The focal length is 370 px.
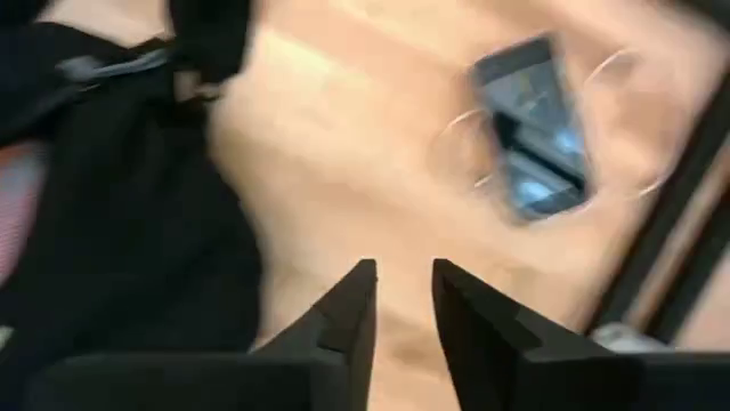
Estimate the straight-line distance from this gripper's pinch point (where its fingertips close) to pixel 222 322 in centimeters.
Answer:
17.0

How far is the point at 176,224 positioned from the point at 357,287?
18.2 centimetres

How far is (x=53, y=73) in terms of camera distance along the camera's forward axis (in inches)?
8.82

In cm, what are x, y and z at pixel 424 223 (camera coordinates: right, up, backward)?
(5.3, -1.4, -33.8)

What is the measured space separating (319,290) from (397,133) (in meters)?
0.159

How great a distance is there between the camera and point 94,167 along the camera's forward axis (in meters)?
0.204

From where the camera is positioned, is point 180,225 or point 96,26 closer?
point 180,225

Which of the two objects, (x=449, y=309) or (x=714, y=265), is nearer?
(x=449, y=309)

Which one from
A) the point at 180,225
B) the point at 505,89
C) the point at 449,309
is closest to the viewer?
the point at 449,309

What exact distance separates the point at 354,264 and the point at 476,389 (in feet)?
0.877

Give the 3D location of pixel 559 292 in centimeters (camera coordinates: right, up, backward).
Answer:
(18.4, -8.1, -35.0)

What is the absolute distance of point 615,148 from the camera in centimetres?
33.8

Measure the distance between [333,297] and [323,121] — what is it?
0.870 ft

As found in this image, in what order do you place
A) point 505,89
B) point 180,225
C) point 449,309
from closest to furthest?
1. point 449,309
2. point 180,225
3. point 505,89

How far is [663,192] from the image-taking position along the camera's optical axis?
1.119ft

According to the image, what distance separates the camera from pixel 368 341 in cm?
8.1

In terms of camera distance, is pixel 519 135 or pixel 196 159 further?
pixel 519 135

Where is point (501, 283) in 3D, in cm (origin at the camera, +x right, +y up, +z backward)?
(12.7, -7.1, -34.7)

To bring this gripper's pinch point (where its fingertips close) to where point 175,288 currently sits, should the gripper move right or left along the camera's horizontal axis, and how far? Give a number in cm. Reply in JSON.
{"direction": "left", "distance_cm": 12.3}

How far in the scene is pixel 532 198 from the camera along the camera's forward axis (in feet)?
1.057

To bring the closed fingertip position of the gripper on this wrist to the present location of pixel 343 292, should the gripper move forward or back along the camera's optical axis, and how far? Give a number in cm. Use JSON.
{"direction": "back", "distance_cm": 2.8}

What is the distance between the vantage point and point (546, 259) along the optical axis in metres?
0.346

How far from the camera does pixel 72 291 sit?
0.595 ft

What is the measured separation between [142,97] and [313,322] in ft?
0.785

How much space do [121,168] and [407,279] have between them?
0.785 feet

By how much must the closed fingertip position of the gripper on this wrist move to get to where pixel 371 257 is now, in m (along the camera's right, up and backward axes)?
(-0.006, -0.027, -0.231)

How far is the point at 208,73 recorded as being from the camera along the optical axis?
0.311 meters
